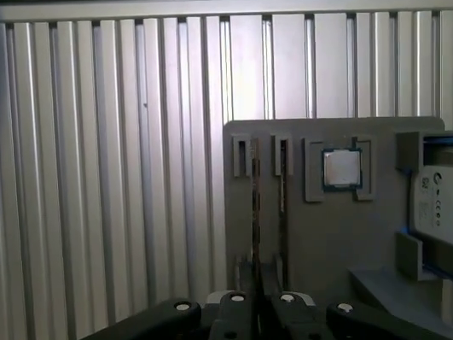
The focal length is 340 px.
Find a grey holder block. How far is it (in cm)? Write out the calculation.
Position in the image: (409, 263)
Opposite edges: (399, 232), (420, 281)
Apparent size = √((420 - 399)² + (281 - 232)²) = 53 px
Actual size ≈ 4.5 cm
Depth = focal length × actual size / apparent size = 340 × 4.5 / 53 = 28.9 cm
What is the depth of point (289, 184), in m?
0.309
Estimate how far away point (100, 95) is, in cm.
31.2
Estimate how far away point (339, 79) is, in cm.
31.3
